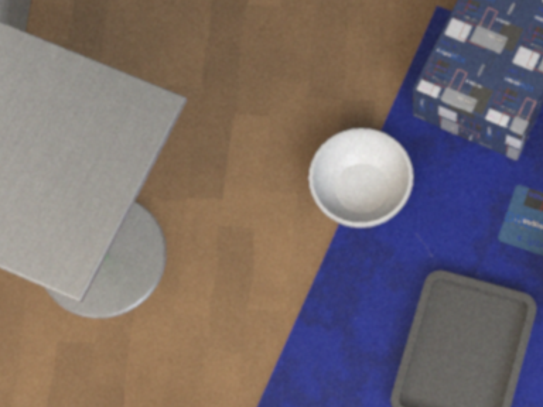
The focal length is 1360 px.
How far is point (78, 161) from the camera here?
94.5cm

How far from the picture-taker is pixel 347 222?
114.6cm

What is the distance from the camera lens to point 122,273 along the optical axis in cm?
117.9

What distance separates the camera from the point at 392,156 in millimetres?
1178

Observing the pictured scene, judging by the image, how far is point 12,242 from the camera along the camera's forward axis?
93.0 centimetres

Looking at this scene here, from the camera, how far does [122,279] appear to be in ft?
3.861

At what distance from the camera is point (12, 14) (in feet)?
4.421

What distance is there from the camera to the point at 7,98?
965 millimetres

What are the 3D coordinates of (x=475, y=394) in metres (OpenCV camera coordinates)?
(0.170, 0.159, 1.117)

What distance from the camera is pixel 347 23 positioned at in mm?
1244
